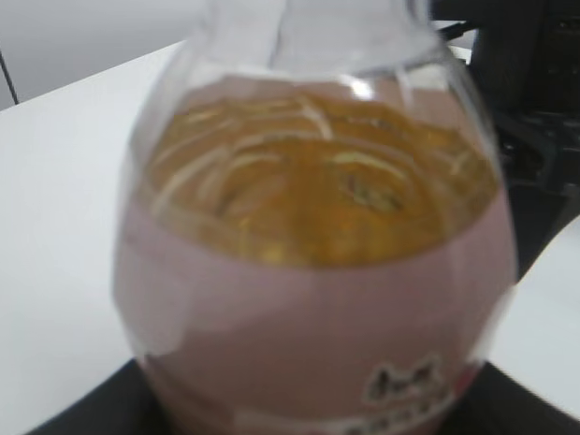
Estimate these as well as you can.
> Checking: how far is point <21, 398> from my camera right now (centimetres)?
19.2 centimetres
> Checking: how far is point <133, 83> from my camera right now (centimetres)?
42.2 centimetres
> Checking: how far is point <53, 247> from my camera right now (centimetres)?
25.8 centimetres
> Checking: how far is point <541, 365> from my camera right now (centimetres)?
21.4 centimetres
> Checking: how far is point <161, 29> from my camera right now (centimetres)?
54.9 centimetres
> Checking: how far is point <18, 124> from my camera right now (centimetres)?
36.2 centimetres
